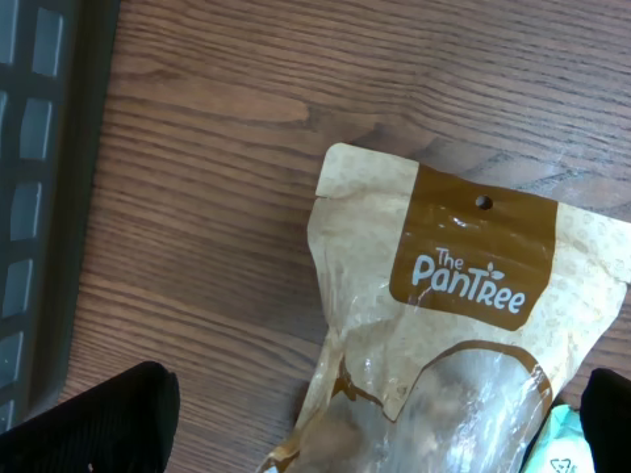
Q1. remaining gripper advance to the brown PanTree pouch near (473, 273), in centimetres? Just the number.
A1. 8.6

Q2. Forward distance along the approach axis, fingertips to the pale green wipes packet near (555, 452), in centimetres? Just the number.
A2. 6.6

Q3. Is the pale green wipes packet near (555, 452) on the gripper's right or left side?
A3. right

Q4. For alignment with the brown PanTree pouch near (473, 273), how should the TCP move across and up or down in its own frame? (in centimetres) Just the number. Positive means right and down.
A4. [4.3, 2.2]

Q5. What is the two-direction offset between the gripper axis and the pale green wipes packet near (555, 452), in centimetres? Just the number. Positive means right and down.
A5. [8.7, 11.0]

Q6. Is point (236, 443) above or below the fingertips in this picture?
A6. below

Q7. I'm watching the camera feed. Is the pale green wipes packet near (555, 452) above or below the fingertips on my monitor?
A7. below

